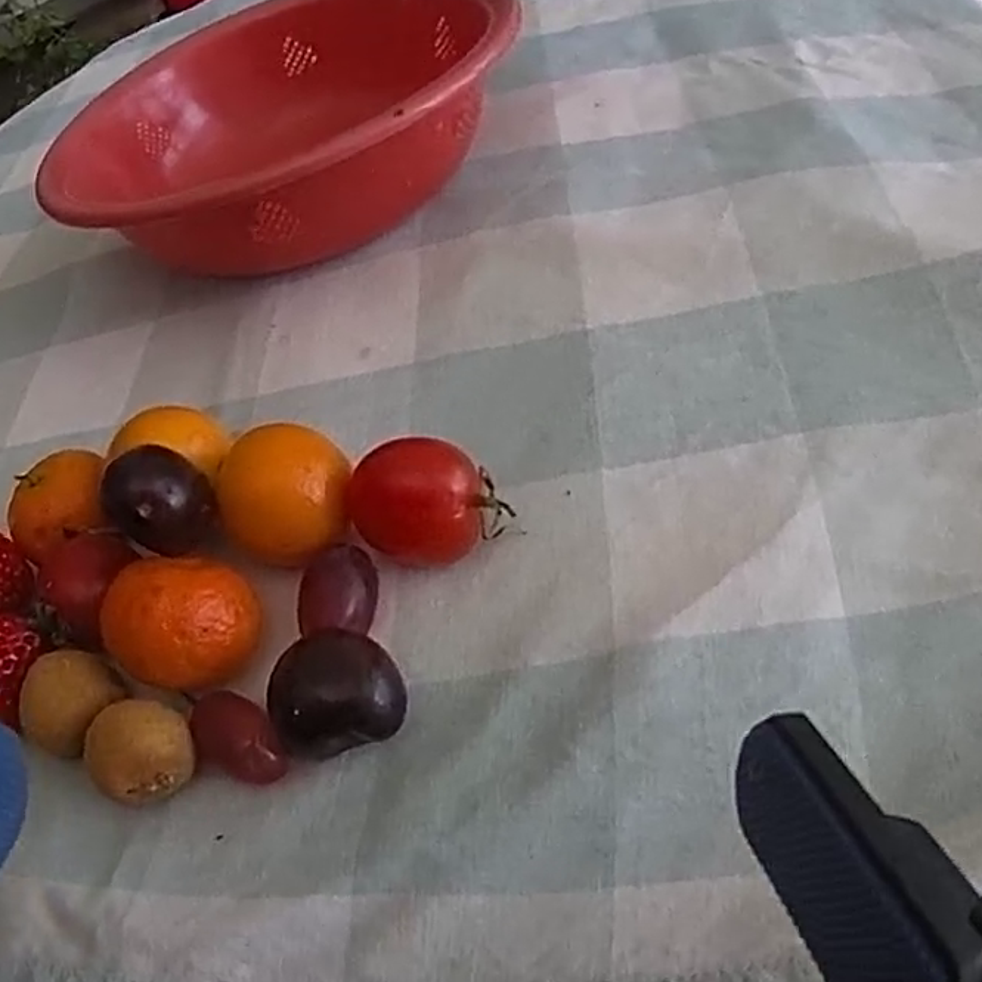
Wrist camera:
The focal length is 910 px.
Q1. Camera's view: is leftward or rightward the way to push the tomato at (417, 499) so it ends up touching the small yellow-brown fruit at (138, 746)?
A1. leftward

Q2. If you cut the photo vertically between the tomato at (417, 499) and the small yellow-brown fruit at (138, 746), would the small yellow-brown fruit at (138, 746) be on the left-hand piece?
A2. yes

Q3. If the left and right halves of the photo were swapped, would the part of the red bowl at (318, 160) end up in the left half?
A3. no

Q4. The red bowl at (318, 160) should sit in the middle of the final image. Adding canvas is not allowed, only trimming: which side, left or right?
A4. right

